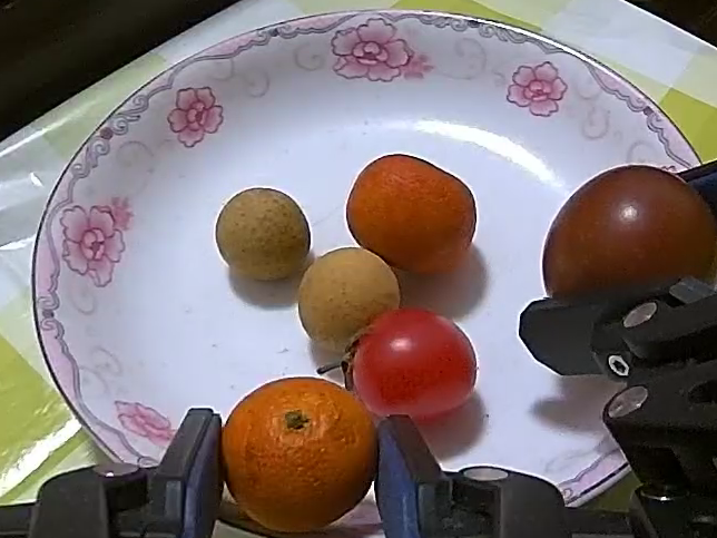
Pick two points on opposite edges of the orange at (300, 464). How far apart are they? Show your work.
Physical span ≈ 2.7 cm
Edge pixels: (291, 377), (308, 530)
Apparent span = √((308 − 291)² + (530 − 377)²) = 154 px
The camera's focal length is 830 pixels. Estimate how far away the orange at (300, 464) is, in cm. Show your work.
Distance = focal length × physical span / apparent span = 830 × 2.7 / 154 = 14.6 cm
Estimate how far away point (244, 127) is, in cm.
26.2
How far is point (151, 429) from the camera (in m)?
0.182
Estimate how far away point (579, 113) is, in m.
0.239
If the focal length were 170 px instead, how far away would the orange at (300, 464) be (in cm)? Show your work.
Distance = focal length × physical span / apparent span = 170 × 2.7 / 154 = 3.0 cm
